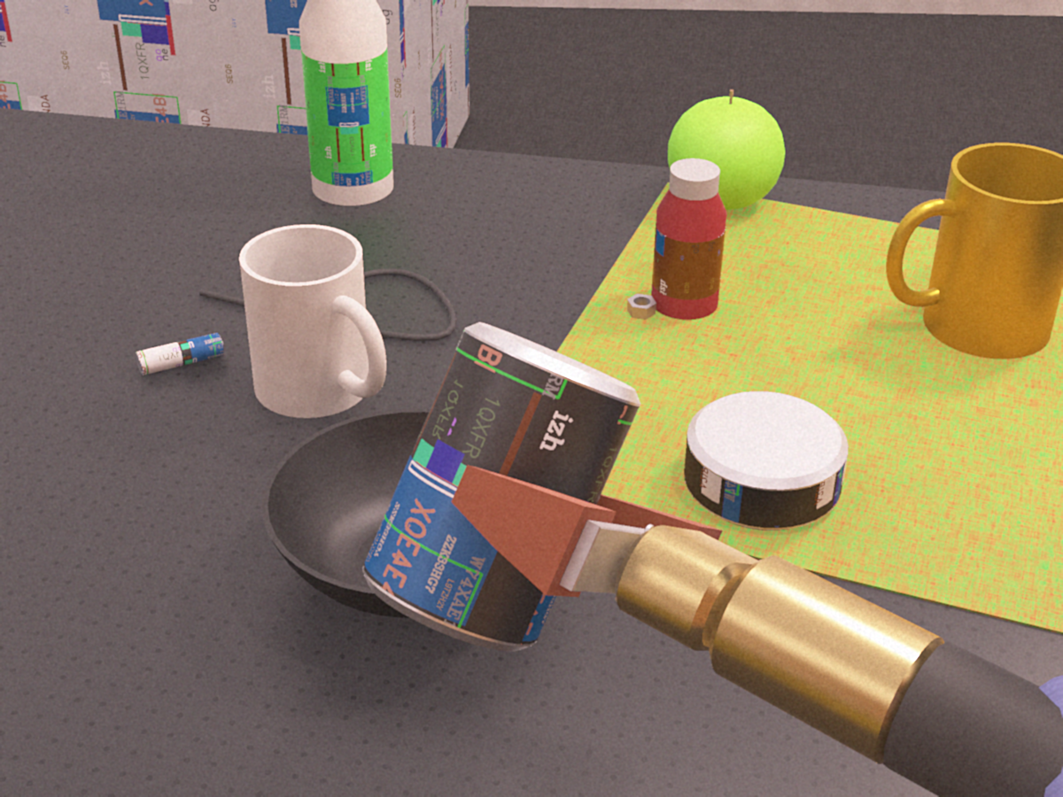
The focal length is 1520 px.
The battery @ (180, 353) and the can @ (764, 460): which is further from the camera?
battery
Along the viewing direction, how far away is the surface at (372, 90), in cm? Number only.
104.6
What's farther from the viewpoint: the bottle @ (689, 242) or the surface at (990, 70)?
surface at (990, 70)
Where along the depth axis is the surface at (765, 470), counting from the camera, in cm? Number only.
78.3
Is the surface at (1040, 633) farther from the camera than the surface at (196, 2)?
No.
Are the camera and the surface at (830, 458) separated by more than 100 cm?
No.
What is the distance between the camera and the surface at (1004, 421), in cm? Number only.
88.1
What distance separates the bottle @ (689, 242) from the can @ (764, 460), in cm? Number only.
19.4
